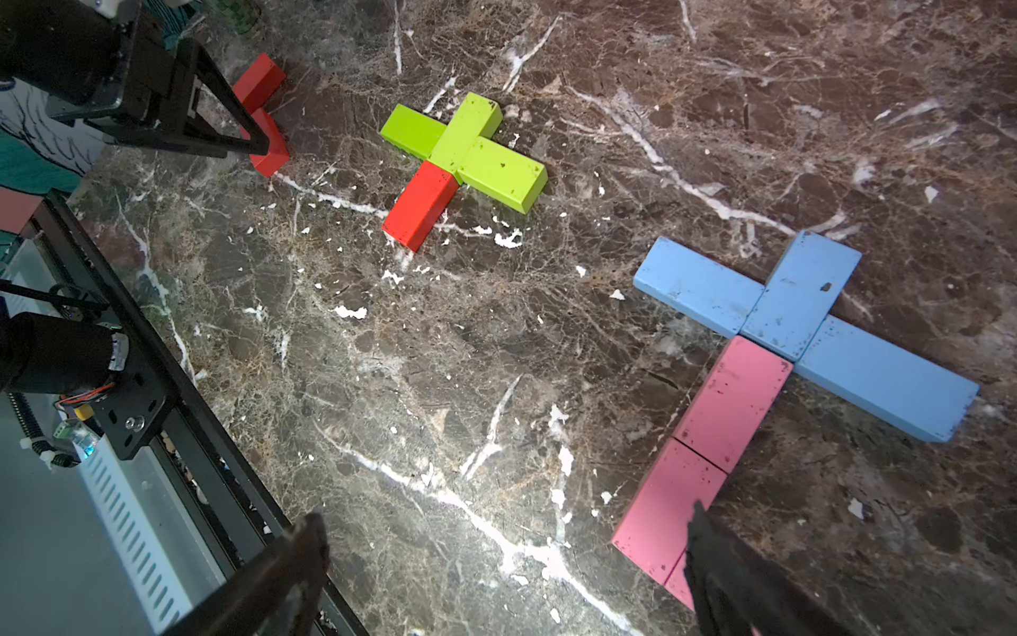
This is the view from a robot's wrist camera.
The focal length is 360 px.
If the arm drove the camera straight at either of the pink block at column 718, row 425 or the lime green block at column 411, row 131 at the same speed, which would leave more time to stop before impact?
the lime green block
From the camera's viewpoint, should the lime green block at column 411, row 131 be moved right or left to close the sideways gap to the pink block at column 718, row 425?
right
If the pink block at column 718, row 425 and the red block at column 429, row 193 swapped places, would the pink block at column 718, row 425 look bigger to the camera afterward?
no
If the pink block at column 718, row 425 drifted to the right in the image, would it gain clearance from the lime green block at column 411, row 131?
yes
